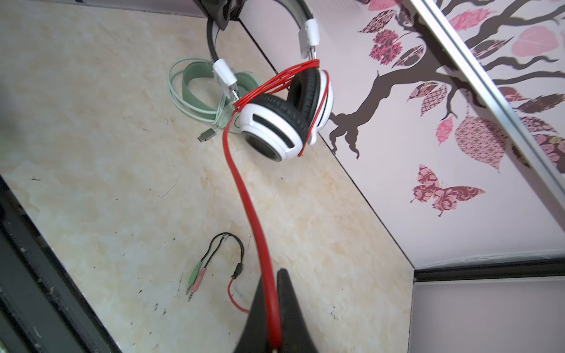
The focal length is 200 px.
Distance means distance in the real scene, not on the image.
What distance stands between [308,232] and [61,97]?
55.2 cm

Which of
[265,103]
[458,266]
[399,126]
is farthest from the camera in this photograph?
[458,266]

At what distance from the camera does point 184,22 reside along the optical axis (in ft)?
1.890

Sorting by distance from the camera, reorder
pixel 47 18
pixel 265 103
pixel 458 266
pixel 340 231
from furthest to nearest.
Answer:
pixel 458 266, pixel 340 231, pixel 47 18, pixel 265 103

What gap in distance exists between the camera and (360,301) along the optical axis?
52.4 cm

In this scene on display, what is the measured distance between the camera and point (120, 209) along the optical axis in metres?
0.314

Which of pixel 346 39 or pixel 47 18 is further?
pixel 346 39

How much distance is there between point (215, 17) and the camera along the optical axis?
0.786 ft

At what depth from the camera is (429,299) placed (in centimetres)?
69.5

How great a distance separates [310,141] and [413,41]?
1.683ft

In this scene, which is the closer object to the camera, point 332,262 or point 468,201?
point 332,262

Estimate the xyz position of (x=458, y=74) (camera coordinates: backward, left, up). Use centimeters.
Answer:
(-51.9, -48.3, 22.7)

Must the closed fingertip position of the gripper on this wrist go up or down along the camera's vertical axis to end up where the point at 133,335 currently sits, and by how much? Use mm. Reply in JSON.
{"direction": "down", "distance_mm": 162}

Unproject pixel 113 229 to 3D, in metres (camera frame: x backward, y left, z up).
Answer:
(-0.299, 0.243, -0.088)

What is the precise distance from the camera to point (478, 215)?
622 millimetres

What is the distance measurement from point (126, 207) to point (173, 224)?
0.075 meters

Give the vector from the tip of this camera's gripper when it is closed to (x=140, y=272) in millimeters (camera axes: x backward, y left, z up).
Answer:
(-202, 199, -98)

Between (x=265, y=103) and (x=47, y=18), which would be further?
(x=47, y=18)

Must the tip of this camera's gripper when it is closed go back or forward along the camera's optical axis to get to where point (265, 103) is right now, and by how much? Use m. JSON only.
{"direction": "forward", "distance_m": 0.146}

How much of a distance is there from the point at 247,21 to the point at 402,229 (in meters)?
0.973

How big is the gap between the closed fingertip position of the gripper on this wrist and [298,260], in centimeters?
40.6

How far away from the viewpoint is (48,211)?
269 millimetres

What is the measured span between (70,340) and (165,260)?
0.119 m

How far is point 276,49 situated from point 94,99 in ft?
1.998

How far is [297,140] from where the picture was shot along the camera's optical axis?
0.248 meters

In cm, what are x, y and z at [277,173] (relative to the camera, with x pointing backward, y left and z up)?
(-54.3, -0.9, -1.6)

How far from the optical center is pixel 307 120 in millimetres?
267
